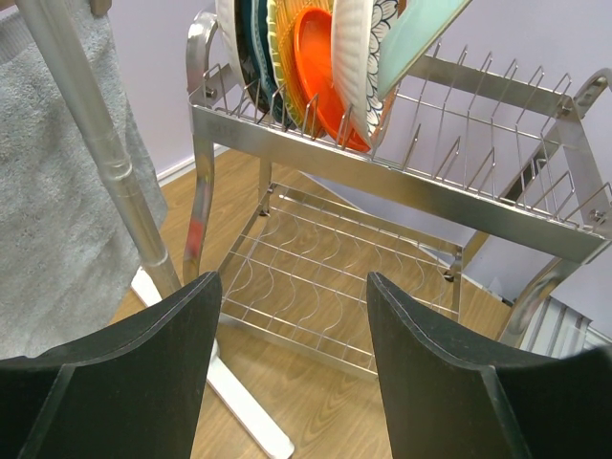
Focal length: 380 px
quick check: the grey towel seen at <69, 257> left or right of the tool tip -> left
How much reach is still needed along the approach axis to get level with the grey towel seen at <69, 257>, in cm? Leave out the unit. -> 8
